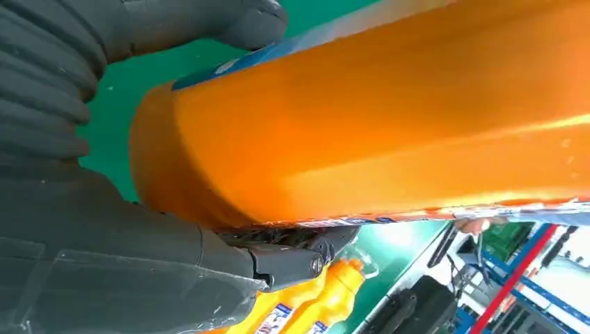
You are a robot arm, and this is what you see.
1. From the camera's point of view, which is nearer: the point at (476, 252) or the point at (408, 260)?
The point at (408, 260).
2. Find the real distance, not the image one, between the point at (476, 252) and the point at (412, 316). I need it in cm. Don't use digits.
Thirty-eight centimetres.
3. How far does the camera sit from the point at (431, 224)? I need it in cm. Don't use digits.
Sixty-nine centimetres.
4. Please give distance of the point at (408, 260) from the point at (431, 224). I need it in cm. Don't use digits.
Eleven centimetres.
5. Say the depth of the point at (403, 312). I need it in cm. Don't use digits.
Seventy-three centimetres.
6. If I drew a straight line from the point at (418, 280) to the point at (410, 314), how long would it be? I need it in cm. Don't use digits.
Sixteen centimetres.
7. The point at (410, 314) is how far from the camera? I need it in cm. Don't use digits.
Seventy-four centimetres.
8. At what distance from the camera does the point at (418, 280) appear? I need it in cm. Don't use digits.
Eighty-eight centimetres.
